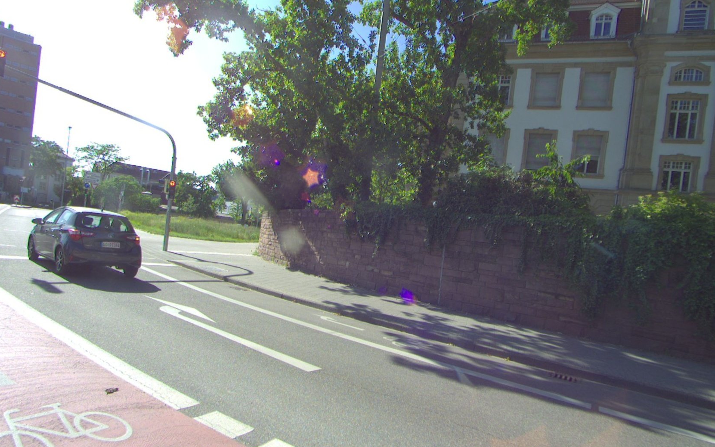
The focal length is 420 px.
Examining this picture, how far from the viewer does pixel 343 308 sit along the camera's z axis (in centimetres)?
966

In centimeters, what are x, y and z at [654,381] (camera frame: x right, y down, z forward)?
(457, 235, 661)

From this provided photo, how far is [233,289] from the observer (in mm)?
11301

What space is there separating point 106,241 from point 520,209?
9912mm

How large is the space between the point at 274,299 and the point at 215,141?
271 inches

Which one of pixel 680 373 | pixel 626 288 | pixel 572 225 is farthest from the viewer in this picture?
pixel 572 225

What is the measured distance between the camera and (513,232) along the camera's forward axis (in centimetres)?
1044

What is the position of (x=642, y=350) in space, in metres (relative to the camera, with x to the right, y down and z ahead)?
(5.74, 2.48, 8.70)

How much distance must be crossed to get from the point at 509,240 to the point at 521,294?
4.25 ft

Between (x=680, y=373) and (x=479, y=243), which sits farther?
(x=479, y=243)

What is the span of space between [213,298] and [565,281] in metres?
7.83

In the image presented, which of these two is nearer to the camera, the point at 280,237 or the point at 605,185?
the point at 280,237

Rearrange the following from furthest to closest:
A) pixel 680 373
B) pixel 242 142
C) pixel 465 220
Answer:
pixel 242 142 → pixel 465 220 → pixel 680 373

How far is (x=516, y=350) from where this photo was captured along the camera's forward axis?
7.59m

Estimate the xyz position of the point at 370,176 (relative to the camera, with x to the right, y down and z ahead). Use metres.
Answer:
(0.48, -1.64, 15.80)

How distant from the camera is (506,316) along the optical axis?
1032 centimetres

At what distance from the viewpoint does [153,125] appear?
18.2 m

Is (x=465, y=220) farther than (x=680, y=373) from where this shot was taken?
Yes

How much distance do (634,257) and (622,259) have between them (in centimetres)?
21

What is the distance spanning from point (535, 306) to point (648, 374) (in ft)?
10.0

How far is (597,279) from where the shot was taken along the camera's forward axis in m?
9.07

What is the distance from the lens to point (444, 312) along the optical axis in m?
10.7

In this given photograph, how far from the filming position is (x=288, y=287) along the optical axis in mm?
11965
